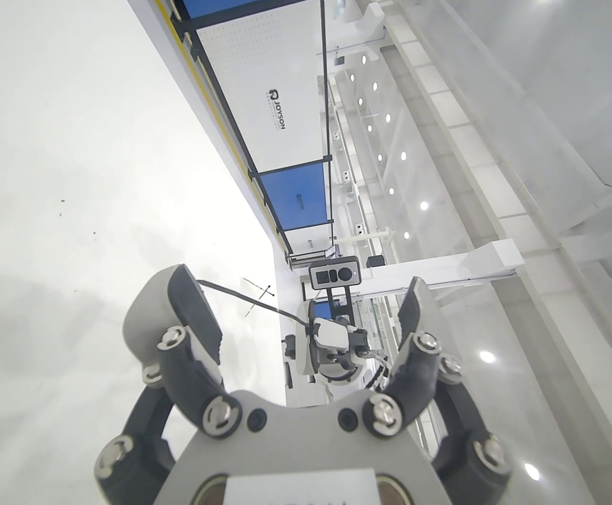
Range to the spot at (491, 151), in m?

Its depth is about 3.865 m.

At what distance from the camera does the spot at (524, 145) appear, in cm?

334.4 cm or so.

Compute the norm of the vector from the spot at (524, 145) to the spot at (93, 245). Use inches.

About 206.4 in apart.

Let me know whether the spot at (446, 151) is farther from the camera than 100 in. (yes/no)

yes

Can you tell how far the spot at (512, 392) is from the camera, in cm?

348.1 cm from the camera.

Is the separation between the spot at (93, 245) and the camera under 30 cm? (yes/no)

yes

